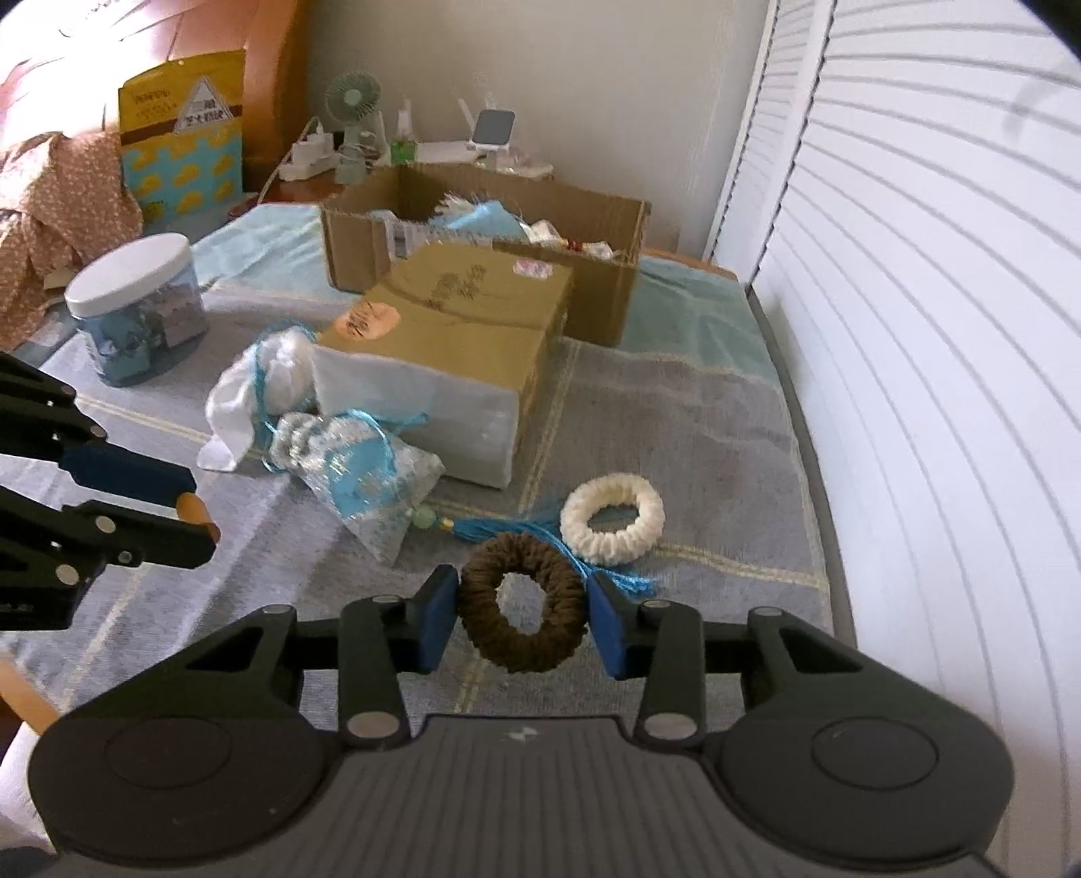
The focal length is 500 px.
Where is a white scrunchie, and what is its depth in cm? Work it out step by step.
Location: (621, 489)
Endpoints: (561, 534), (662, 506)
Size in the image = √((662 − 561)² + (534 − 506)²) = 105 px
Physical size ≈ 4.5 cm
Distance = focal length × physical size ÷ size in the image = 500 × 4.5 ÷ 105 = 21.4 cm
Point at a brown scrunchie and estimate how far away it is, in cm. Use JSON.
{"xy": [512, 553], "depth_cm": 14.4}
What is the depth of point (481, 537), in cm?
20.6
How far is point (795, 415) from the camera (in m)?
0.324
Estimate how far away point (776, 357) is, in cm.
37.3
